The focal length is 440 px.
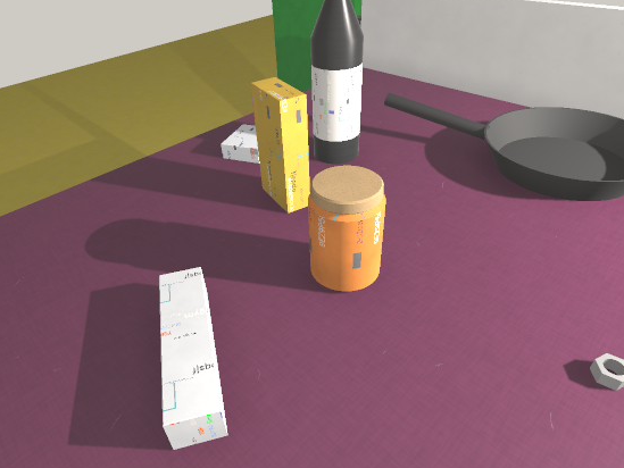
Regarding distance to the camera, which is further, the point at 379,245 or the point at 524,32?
the point at 524,32

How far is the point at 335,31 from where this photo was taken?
609 millimetres

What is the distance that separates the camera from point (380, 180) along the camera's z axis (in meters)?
0.451

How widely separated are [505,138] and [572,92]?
0.183 meters

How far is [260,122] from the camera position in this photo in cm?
59.1

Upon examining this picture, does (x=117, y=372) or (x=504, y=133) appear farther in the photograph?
(x=504, y=133)

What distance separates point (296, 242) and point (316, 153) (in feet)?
0.735

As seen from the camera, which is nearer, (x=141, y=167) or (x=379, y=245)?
(x=379, y=245)

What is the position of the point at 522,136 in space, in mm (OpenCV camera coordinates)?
(350, -163, 765)

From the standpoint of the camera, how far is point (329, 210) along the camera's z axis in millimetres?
432

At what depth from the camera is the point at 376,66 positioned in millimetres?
1078

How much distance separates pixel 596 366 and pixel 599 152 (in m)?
0.445

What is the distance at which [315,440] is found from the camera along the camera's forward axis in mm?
362

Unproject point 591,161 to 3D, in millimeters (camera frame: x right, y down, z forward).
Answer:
(422, -109, 697)

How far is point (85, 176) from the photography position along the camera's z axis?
2.597 meters

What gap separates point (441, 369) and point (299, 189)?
30.2cm

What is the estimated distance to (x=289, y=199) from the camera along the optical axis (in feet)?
1.990
